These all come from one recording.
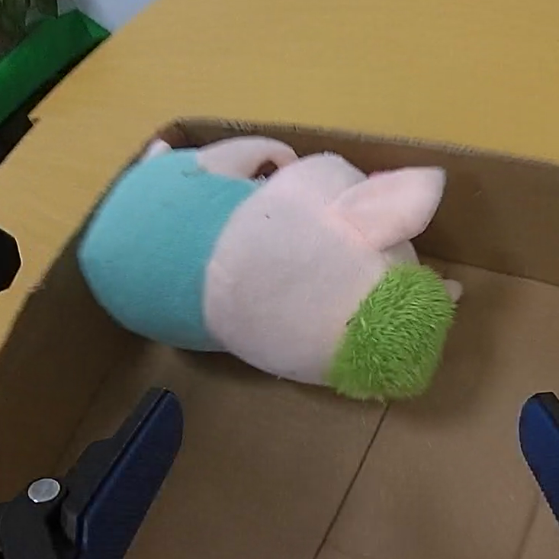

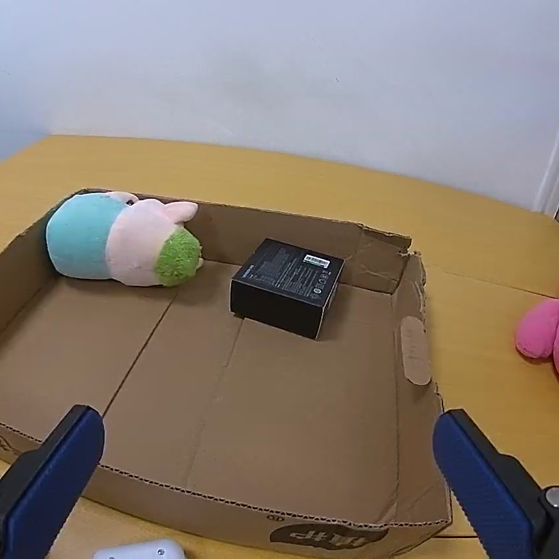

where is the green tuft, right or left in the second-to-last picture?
right

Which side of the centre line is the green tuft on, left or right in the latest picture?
left

